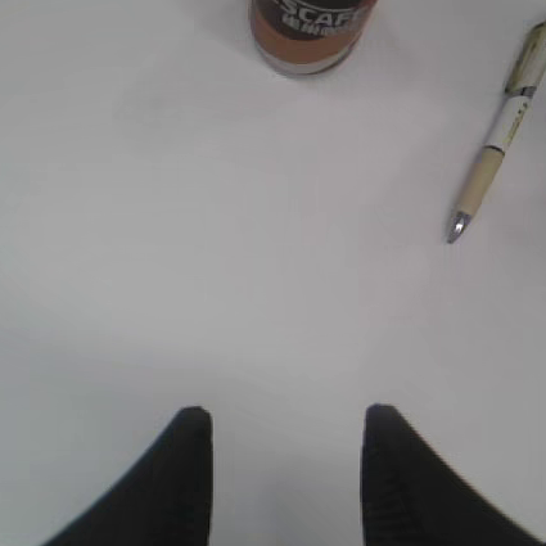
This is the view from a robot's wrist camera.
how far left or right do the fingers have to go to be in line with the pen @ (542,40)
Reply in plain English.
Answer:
It comes to 5.4 inches right.
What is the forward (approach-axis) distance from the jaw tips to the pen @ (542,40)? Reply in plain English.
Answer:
Roughly 10.4 inches.
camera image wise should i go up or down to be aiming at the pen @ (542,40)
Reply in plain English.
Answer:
Camera frame says up.
